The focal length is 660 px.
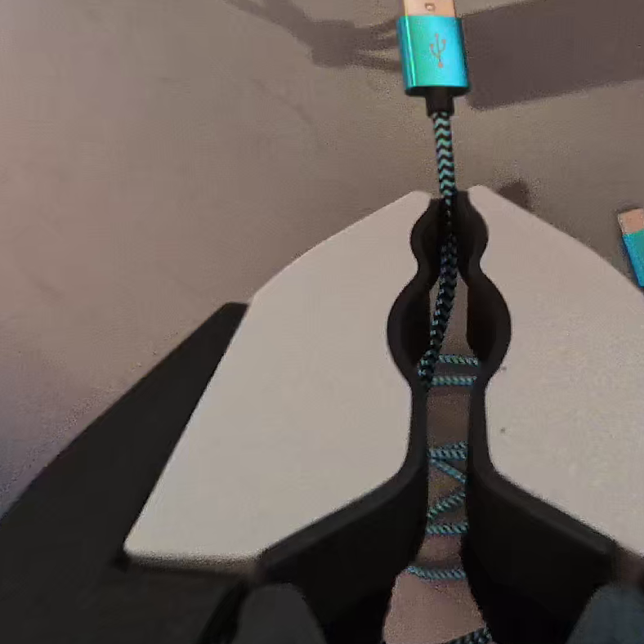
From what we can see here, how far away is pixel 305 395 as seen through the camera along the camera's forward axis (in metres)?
0.083

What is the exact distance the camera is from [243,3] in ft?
0.794

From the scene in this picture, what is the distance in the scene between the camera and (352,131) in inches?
8.95

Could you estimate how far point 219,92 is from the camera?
0.806 ft

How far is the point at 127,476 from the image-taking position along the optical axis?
7.8 centimetres

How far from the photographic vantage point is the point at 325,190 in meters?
0.231

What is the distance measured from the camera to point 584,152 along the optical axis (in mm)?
199

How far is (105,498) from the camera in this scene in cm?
7.7
